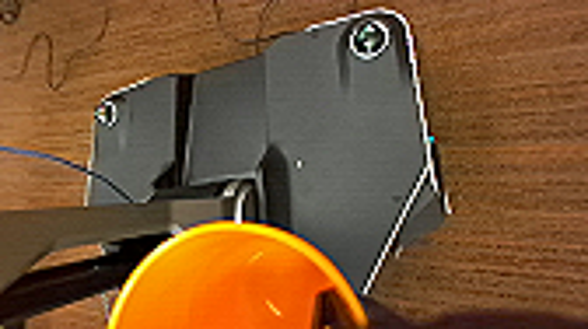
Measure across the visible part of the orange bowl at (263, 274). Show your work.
True span ≈ 8.5 cm
Edge pixels: (131, 274), (341, 274)
Span in pixels = 341 − 131 = 210 px
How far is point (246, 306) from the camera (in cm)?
16.5
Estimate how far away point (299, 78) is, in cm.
49.3
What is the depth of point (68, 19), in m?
0.986
